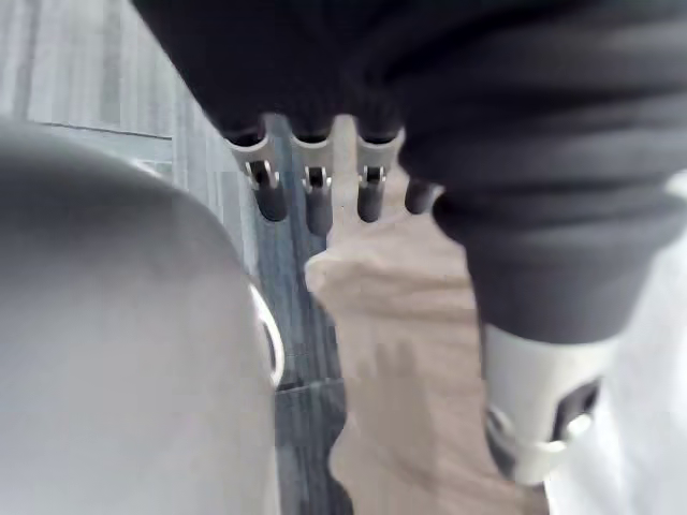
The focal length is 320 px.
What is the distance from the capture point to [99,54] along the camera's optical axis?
69.2 cm

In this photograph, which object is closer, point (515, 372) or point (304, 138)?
point (515, 372)

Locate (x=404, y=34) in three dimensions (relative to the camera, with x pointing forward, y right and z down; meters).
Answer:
(0.049, 0.008, -0.035)

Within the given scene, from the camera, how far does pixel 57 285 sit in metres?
0.14

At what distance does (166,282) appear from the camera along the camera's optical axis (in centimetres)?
17.3

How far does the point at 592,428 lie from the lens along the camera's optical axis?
0.20 m

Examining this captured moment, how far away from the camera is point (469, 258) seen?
0.06 metres

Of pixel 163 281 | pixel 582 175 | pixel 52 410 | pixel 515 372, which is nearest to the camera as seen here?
pixel 582 175

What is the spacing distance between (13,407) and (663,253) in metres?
0.29

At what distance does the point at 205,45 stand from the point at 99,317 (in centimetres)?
12.9

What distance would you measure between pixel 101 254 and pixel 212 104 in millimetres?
110

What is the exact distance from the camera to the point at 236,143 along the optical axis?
0.389ft

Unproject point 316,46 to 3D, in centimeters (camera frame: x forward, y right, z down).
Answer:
(5.9, -0.7, -4.0)

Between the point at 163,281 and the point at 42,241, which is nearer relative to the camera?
the point at 42,241

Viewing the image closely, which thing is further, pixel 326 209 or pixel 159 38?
pixel 326 209

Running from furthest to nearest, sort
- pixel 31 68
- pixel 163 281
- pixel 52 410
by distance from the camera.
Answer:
pixel 31 68, pixel 163 281, pixel 52 410

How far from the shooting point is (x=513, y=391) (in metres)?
0.07

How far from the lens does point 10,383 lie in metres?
0.11

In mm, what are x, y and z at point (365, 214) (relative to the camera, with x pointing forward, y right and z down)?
(183, 7, -30)

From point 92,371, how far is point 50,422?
21 millimetres

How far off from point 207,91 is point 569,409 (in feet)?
0.36

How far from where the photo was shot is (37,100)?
0.62 metres

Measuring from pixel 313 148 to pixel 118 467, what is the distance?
0.505ft
